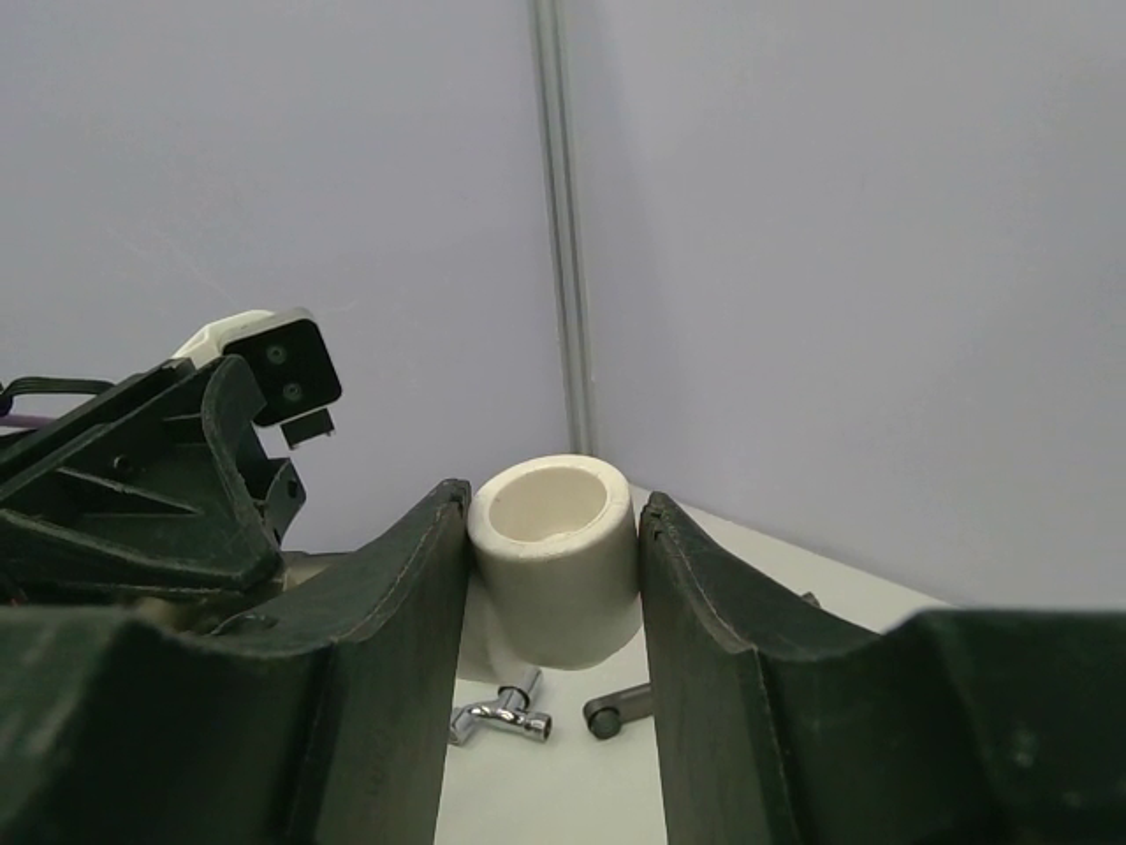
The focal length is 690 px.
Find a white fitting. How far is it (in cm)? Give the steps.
Pixel: (533, 597)
Endpoints: (549, 456), (549, 666)
Apparent size = 666 - 456 = 210 px
Actual size ~ 4.2 cm
Distance = focal length * actual size / apparent size = 690 * 4.2 / 210 = 13.8 cm
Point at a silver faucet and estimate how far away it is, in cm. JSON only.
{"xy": [511, 713], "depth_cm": 52.7}
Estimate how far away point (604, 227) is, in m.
0.849
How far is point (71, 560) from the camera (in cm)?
17.2
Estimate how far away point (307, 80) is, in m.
0.677
